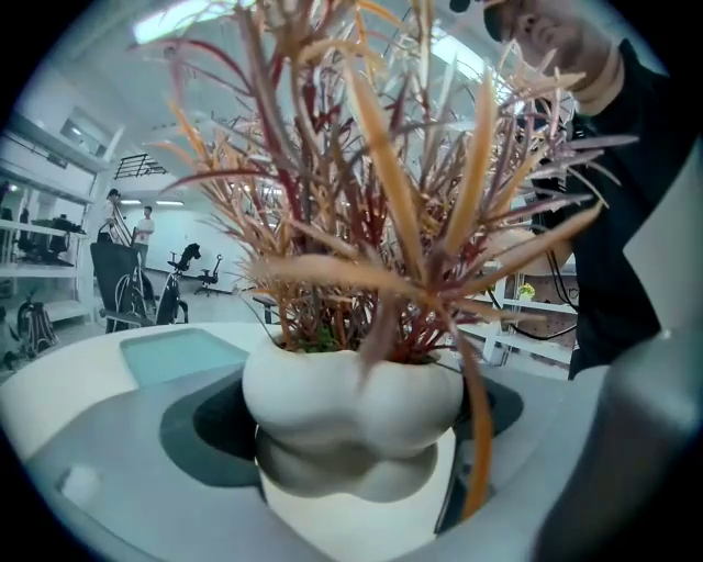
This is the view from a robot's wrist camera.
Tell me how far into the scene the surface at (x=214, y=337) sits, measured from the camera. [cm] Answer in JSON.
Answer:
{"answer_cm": 36.9}
